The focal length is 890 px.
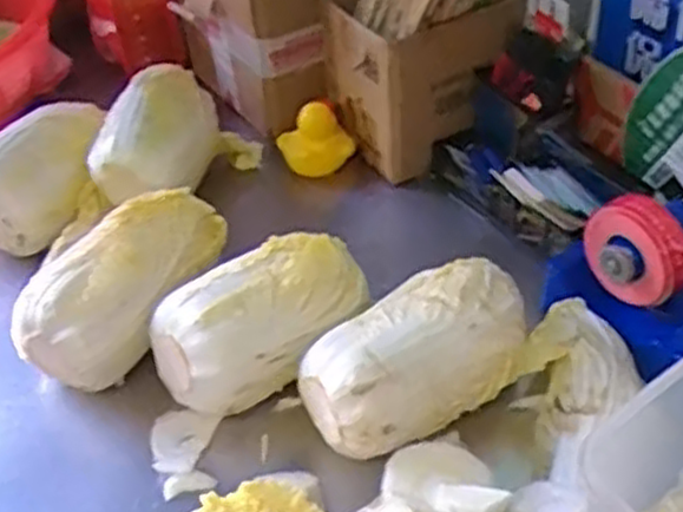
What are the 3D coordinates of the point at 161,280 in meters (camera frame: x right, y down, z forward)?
(-0.140, 0.019, 0.693)

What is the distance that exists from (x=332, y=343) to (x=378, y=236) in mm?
216

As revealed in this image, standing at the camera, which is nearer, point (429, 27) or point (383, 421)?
point (383, 421)

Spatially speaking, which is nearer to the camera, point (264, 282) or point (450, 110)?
point (264, 282)

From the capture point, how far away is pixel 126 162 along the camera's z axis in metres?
0.799

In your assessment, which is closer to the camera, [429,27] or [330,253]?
[330,253]

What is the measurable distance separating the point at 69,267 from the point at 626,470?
1.388 feet

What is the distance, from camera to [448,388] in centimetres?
61.1

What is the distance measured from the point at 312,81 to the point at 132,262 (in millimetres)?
303

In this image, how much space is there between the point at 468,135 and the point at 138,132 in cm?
30.7

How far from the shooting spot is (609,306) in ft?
2.249

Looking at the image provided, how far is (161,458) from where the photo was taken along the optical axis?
64.8 centimetres

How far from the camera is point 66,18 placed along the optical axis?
1037mm

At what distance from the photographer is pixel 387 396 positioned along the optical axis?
1.921ft

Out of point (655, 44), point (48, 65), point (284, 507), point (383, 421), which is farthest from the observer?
point (48, 65)

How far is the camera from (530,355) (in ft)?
2.122

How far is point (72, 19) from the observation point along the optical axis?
103.9cm

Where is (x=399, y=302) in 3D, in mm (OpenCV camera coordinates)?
(42, 34, 649)

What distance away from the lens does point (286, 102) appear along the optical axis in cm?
89.8

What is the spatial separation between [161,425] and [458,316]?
0.795 ft

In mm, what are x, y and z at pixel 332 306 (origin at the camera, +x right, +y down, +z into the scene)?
(-7, 38, 669)

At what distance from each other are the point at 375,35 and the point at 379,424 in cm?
36.5

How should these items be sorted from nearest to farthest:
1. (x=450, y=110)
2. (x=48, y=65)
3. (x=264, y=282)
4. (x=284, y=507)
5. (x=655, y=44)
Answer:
(x=284, y=507), (x=264, y=282), (x=655, y=44), (x=450, y=110), (x=48, y=65)
